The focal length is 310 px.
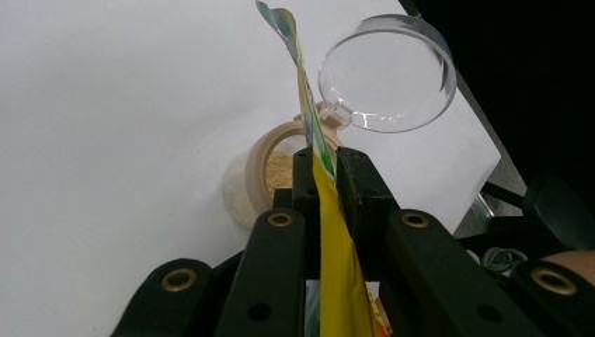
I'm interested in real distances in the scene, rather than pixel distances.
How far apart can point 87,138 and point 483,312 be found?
27.4cm

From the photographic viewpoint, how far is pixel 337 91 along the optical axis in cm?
20.5

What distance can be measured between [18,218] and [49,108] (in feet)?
0.270

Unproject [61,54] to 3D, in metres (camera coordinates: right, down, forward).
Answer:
(-0.186, -0.090, 0.238)

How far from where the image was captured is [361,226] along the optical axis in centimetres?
8.3

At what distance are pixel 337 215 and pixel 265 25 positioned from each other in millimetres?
286

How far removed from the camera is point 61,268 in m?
0.217

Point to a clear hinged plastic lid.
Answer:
(386,73)

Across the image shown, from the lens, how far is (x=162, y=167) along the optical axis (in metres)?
0.256

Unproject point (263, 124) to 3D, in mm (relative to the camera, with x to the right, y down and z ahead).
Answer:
(-34, -44, 302)

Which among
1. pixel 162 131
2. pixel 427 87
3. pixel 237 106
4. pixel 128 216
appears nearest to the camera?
pixel 427 87

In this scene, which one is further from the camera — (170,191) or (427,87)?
(170,191)

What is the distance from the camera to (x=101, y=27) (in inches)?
9.95

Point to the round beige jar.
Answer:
[270, 176]

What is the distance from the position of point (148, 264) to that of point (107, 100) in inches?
5.39

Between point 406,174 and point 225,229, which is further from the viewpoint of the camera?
point 406,174

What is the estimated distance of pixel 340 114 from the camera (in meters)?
0.217

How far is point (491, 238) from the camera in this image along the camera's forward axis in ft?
1.446

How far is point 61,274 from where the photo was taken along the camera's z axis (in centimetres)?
21.6
